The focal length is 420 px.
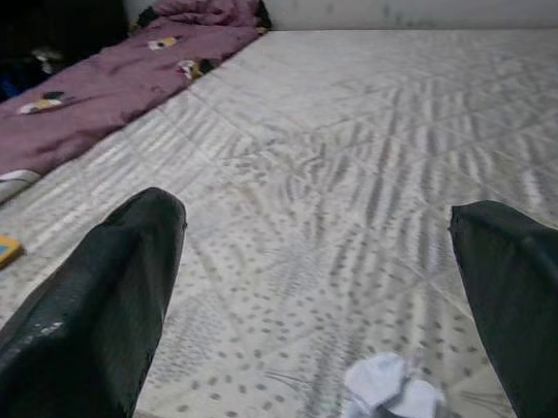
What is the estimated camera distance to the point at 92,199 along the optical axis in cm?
63.9

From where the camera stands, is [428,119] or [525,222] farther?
[428,119]

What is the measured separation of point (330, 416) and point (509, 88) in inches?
30.68

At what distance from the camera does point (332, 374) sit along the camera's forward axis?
35.9cm

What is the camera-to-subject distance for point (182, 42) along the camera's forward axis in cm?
127.4

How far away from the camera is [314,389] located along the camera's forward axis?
1.146 ft

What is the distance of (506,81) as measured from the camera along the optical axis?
0.872 m

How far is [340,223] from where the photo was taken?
0.525 meters

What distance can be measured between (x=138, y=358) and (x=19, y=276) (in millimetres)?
519

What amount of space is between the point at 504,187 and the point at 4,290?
631mm

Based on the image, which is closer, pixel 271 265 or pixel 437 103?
pixel 271 265

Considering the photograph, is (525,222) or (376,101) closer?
(525,222)

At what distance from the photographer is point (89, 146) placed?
2.610 ft

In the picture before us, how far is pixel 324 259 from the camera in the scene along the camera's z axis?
18.63 inches

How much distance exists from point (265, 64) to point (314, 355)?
2.963 feet

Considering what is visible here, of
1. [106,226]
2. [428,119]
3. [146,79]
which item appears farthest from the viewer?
[146,79]

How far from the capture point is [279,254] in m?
0.489

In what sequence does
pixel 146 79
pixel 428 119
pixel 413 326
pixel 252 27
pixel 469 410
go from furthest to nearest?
pixel 252 27
pixel 146 79
pixel 428 119
pixel 413 326
pixel 469 410

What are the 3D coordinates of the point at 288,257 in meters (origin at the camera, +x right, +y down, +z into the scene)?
(0.011, 0.055, 0.484)

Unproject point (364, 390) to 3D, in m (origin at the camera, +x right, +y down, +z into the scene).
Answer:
(0.061, 0.130, 0.305)

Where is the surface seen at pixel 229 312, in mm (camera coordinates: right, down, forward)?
(-49, 103, 426)

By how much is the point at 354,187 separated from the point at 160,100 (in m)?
0.563

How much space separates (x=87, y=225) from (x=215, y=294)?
24.9 cm
